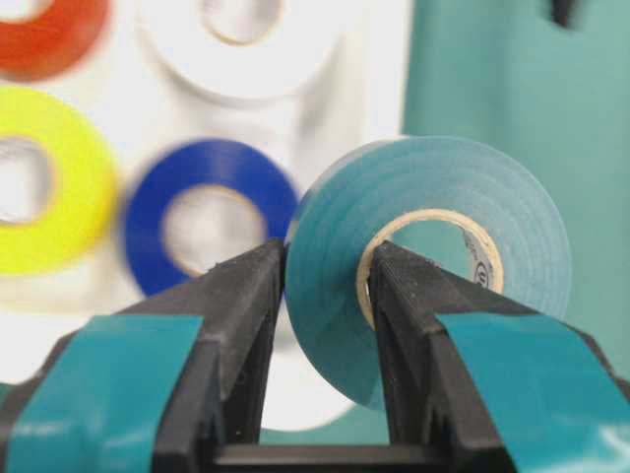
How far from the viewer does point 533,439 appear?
6.6 cm

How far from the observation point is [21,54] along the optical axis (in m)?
0.249

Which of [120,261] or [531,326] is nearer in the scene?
[531,326]

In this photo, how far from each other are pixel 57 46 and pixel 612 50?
0.753 feet

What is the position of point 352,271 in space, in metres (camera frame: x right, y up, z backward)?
(0.010, -0.009, -0.139)

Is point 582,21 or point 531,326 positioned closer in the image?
point 531,326

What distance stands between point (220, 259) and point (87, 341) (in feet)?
0.533

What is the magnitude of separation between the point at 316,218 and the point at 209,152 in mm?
117

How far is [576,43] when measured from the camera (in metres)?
0.264

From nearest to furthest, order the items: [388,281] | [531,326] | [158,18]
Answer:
[531,326] → [388,281] → [158,18]

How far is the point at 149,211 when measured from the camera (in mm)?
242

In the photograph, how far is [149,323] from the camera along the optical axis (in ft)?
0.289

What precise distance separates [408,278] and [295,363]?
0.141m

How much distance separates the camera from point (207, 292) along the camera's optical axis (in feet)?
0.355

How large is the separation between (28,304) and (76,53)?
0.105m

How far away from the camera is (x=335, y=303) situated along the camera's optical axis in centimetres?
14.0

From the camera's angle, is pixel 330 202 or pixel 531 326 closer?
pixel 531 326

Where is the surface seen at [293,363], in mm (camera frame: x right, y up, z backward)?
(-5, -51, -245)

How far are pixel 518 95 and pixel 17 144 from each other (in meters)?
0.206

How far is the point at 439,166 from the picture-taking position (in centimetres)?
13.4

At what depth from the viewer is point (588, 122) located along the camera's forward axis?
261mm

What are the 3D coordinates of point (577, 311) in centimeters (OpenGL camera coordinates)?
(11.0, -3.2, -25.4)

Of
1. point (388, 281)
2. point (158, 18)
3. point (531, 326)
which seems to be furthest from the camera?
point (158, 18)
